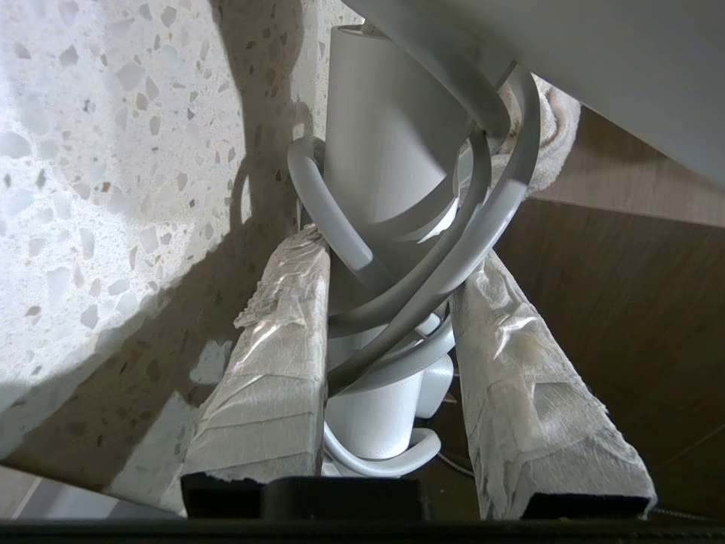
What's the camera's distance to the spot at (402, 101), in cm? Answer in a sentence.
The camera sees the spot at (402, 101) at a depth of 10.8 cm.
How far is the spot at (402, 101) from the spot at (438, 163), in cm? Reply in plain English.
Straight-line distance, the spot at (402, 101) to the spot at (438, 163): 1.7 cm.
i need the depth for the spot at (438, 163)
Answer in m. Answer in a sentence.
The distance from the camera to the spot at (438, 163) is 0.115 m.
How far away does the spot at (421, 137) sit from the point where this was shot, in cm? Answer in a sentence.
The estimated depth of the spot at (421, 137) from the camera is 11.1 cm.
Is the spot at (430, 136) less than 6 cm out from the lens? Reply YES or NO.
NO
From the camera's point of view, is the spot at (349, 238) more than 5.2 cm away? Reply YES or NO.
YES
